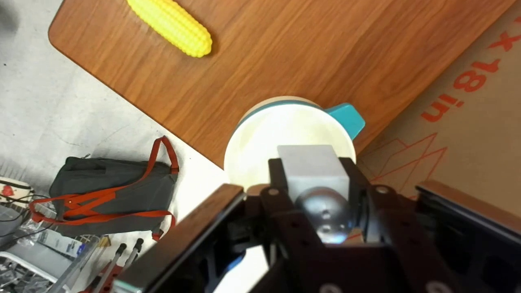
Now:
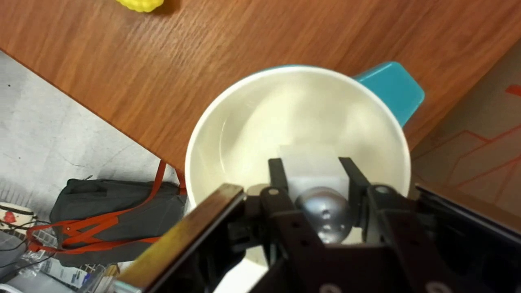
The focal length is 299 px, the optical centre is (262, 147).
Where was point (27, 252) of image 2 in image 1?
[24, 223]
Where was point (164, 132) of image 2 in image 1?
[200, 132]
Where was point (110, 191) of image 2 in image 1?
[108, 169]
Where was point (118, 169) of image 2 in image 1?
[112, 149]
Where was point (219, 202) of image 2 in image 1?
on the gripper
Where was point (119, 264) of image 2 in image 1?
[110, 236]
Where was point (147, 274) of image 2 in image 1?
on the gripper
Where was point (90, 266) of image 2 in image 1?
[84, 237]
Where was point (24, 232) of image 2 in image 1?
[22, 204]
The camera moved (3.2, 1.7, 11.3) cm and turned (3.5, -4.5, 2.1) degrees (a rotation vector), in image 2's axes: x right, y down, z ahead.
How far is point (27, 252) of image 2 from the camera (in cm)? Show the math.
Match in image 1: (24, 223)
Lens distortion: small
With the camera's turn undone = (24, 223) rotated by (-3.5, 4.5, -2.1) degrees = (60, 246)
Parallax in x = 60 - 27 = 33 px
Pixels from centre = 60 - 262 = -202 px
Depth = (focal length · move right - pixels from centre · move ahead) / parallax = (299 · 3.2 - (-202) · 11.3) / 33 = (956.8 - (-2282.6)) / 33 = 3239.4 / 33 = 98.2 cm
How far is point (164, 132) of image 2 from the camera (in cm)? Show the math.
Match in image 1: (200, 132)
Lens distortion: small
With the camera's turn undone = (200, 132) rotated by (-3.5, 4.5, -2.1) degrees = (224, 152)
Parallax in x = 224 - 164 = 60 px
Pixels from centre = 224 - 262 = -38 px
Depth = (focal length · move right - pixels from centre · move ahead) / parallax = (299 · 3.2 - (-38) · 11.3) / 60 = (956.8 - (-429.4)) / 60 = 1386.2 / 60 = 23.1 cm
